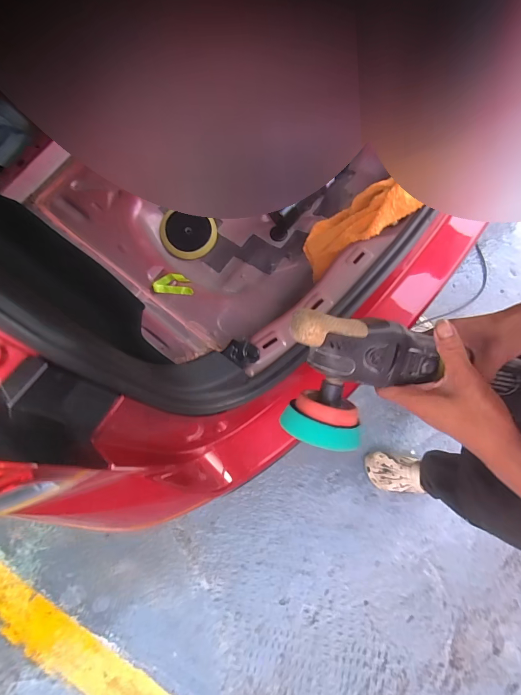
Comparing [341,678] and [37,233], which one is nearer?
[37,233]

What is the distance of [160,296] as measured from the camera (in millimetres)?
827

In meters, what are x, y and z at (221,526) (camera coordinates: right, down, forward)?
(-0.132, 0.607, 1.162)

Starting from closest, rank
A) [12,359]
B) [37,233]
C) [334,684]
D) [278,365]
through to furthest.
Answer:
[12,359] → [278,365] → [37,233] → [334,684]

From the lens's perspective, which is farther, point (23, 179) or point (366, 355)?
point (23, 179)

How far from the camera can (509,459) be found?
302mm

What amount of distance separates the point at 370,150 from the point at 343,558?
1.252 metres

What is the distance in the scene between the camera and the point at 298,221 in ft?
3.028

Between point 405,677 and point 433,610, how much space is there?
0.211 metres

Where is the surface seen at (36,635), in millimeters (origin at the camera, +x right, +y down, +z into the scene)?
(-708, 910, 1080)

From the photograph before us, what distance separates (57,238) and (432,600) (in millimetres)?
1543

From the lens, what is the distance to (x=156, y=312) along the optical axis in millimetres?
812

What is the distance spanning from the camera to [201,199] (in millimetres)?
950

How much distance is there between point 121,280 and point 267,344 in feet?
1.453

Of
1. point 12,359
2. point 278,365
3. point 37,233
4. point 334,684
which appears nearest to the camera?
point 12,359

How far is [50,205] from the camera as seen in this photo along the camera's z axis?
865 mm

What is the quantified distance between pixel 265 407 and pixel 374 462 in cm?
73.0

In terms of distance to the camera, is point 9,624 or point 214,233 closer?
point 214,233

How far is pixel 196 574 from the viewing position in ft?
3.673

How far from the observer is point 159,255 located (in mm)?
875

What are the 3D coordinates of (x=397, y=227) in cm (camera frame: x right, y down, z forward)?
(25.8, -22.7, 64.5)

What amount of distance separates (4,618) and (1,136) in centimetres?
156.7

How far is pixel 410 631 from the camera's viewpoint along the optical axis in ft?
3.593
